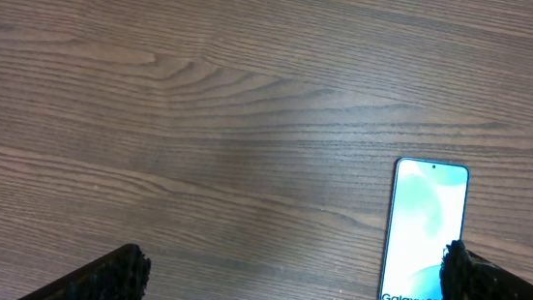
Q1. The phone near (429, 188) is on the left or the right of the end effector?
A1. Right.

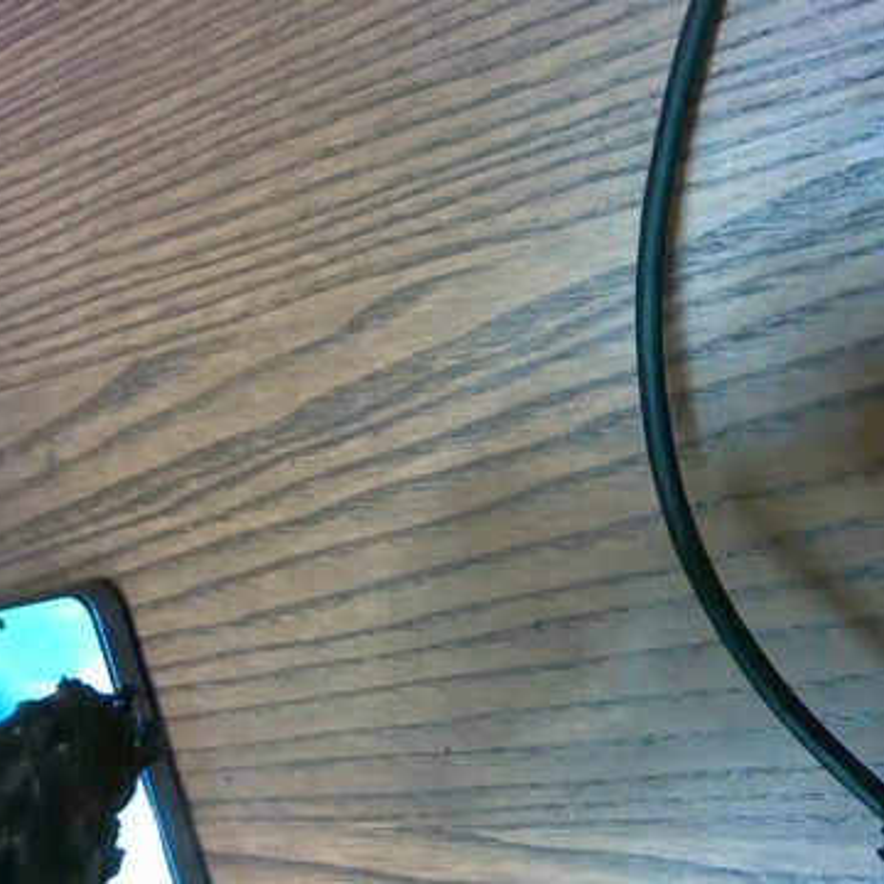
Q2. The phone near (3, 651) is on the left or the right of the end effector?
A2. Left.

